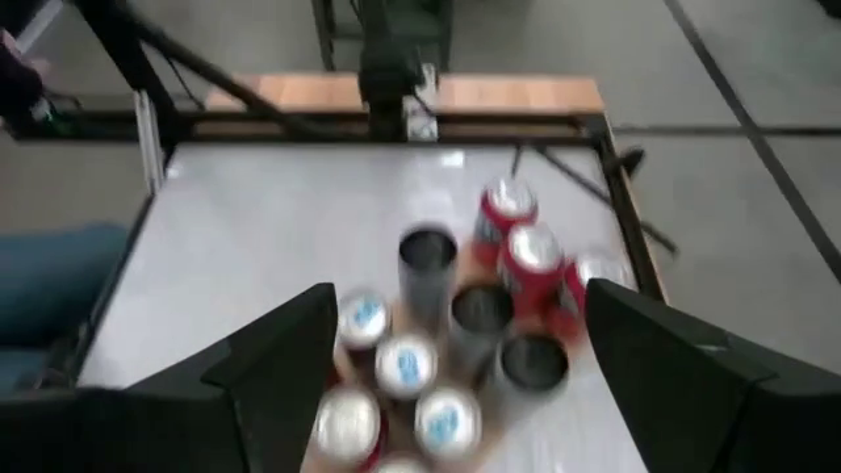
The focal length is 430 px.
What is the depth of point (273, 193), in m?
0.679
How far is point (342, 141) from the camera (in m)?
0.733
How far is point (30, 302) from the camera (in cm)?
64.4
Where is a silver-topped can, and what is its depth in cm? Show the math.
Position in the image: (448, 414)
Endpoints: (414, 425), (481, 425)
Size in pixels = 481 - 414 = 67 px
Physical size ≈ 5.3 cm
Depth = focal length × physical size / size in pixels = 430 × 5.3 / 67 = 34.0 cm
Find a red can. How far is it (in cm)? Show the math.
Position in the image: (591, 264)
Endpoints: (560, 296), (623, 260)
Size in pixels = √((623 - 560)² + (296 - 260)²) = 73 px
Physical size ≈ 7.1 cm
Depth = focal length × physical size / size in pixels = 430 × 7.1 / 73 = 41.8 cm
